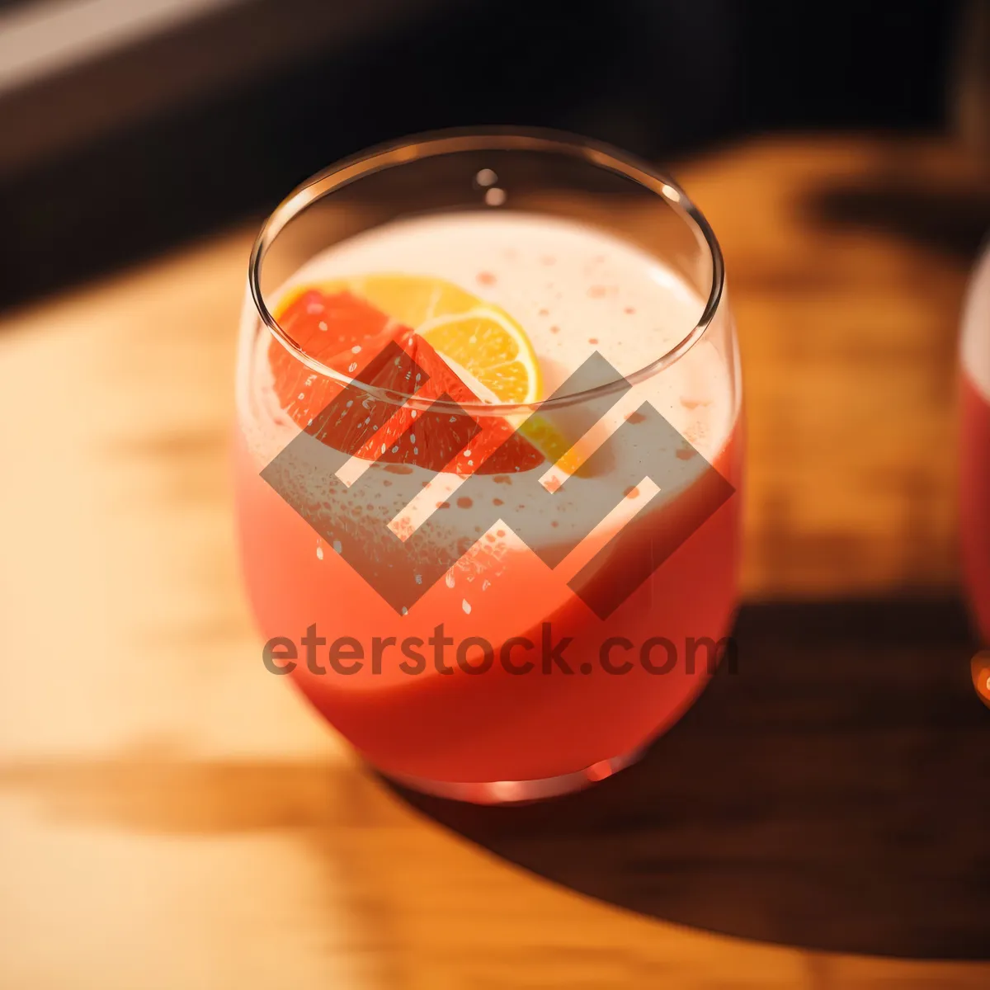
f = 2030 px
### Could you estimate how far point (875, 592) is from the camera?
~39.2 centimeters.

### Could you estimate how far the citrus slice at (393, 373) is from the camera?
~31.3 centimeters.

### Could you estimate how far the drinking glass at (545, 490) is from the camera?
~31.1 centimeters.

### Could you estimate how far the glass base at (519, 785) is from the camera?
~35.1 centimeters.

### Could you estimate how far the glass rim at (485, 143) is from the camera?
~37.0 centimeters.

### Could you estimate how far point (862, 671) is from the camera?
~37.5 centimeters.

